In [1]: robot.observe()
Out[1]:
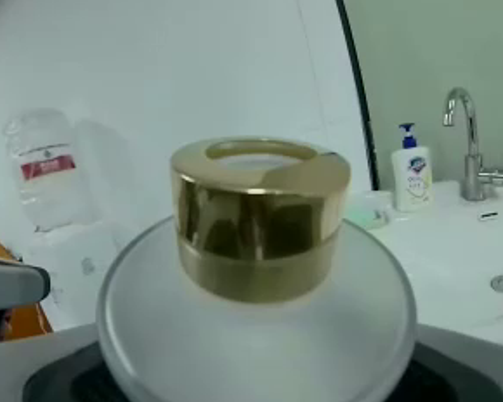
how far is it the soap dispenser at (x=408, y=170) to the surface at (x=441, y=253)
20.7 centimetres
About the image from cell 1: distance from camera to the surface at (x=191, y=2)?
70.9 centimetres
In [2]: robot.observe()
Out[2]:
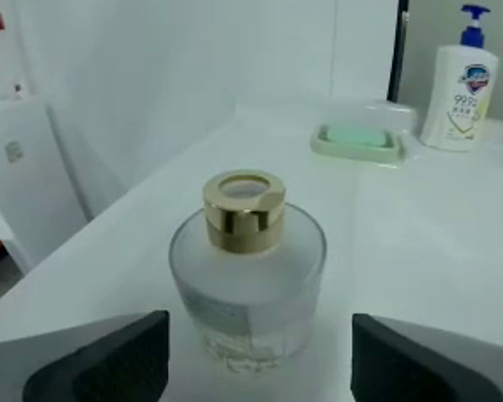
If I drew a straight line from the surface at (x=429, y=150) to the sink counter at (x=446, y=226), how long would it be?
13.3 centimetres
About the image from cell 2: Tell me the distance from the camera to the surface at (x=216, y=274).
10.1 centimetres
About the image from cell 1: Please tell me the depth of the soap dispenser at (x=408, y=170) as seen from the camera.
53.5 centimetres
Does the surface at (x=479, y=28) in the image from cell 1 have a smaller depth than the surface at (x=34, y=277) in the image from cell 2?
No
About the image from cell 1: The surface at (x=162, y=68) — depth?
80.6 centimetres
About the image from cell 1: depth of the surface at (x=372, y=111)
72.7 centimetres
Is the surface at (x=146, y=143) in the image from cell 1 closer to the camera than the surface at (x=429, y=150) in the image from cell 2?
No
